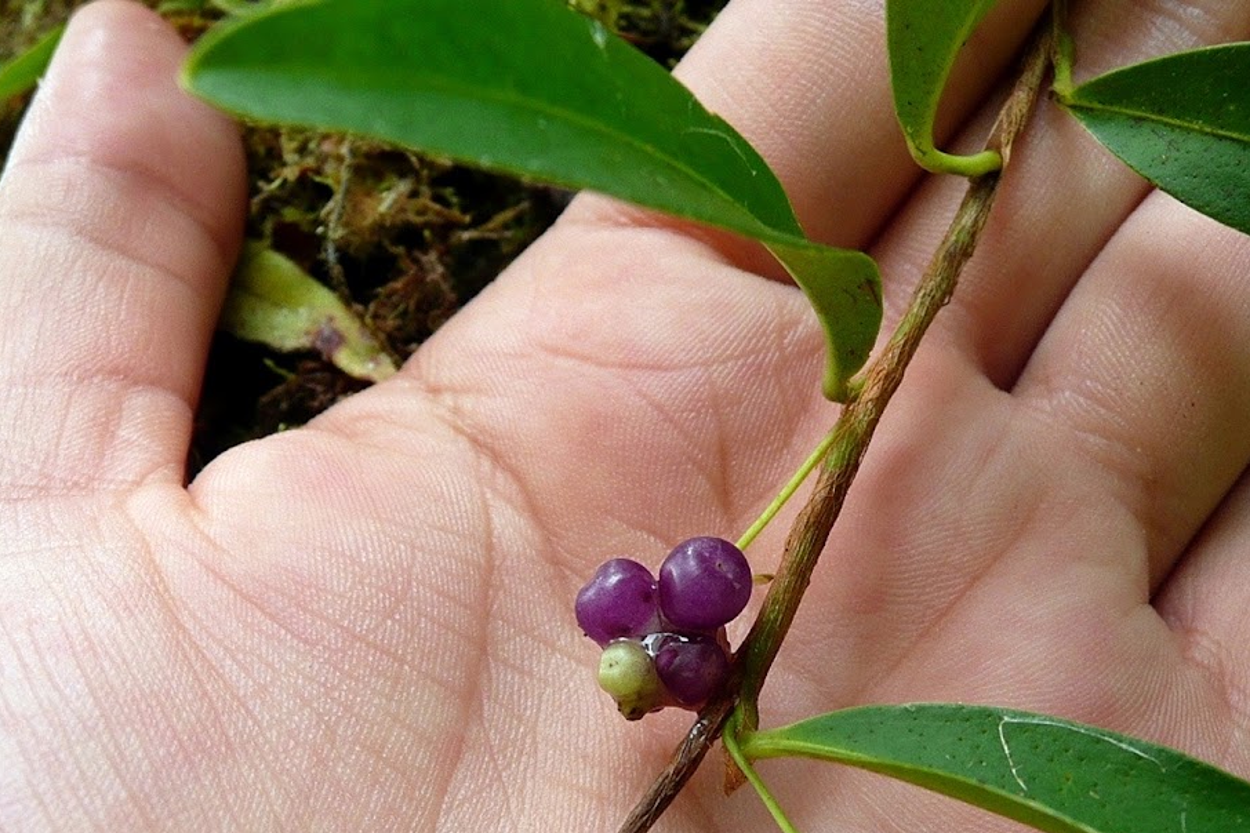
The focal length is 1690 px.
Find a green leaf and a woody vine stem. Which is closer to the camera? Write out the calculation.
Green leaf: at (297, 315), depth ≈ 17.5 cm
Woody vine stem: at (806, 535), depth ≈ 14.5 cm
Compare the depths: 14.5 < 17.5
Closer to the camera: woody vine stem
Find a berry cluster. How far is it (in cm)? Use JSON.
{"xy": [665, 624], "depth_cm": 13.7}
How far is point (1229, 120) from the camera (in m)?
0.141
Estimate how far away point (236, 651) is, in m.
0.146
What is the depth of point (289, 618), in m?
0.148
